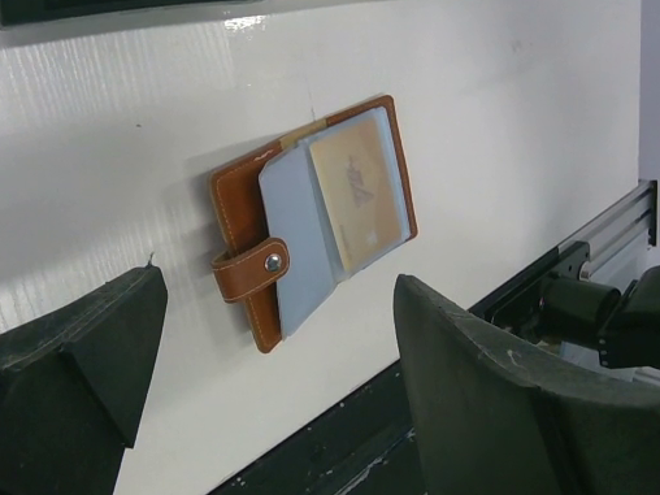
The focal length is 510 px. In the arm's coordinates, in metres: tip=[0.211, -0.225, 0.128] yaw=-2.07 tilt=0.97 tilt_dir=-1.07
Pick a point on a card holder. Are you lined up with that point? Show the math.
Card holder: at (253, 261)
Going straight down, the gripper lands at: (127, 235)
Gap right in the picture ≈ 0.046 m
Gap up in the picture ≈ -0.011 m
Picture right, in the arm's axes = (cos(yaw), sin(yaw)) = (cos(-2.07), sin(-2.07)) = (-0.479, -0.878)
Picture up, in the arm's axes = (-sin(yaw), cos(yaw)) = (0.878, -0.479)
Move = gap right × picture right + gap up × picture up = 0.046 × (-0.479, -0.878) + (-0.011) × (0.878, -0.479) = (-0.032, -0.035) m
Target = tip + move = (0.211, -0.225) + (-0.032, -0.035) = (0.179, -0.260) m
Distance to move = √((-0.032)² + (-0.035)²) = 0.047 m
Lined up (within 0.02 m)? 0.047 ≥ 0.02, so no
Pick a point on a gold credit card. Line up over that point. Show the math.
Gold credit card: at (348, 160)
Going straight down, the gripper lands at: (127, 235)
Gap right in the picture ≈ 0.135 m
Gap up in the picture ≈ 0.037 m
Picture right, in the arm's axes = (cos(yaw), sin(yaw)) = (cos(-2.07), sin(-2.07)) = (-0.479, -0.878)
Picture up, in the arm's axes = (-sin(yaw), cos(yaw)) = (0.878, -0.479)
Move = gap right × picture right + gap up × picture up = 0.135 × (-0.479, -0.878) + 0.037 × (0.878, -0.479) = (-0.032, -0.136) m
Target = tip + move = (0.211, -0.225) + (-0.032, -0.136) = (0.179, -0.361) m
Distance to move = √((-0.032)² + (-0.136)²) = 0.140 m
Already lined up (within 0.02 m)? 0.140 ≥ 0.02, so no
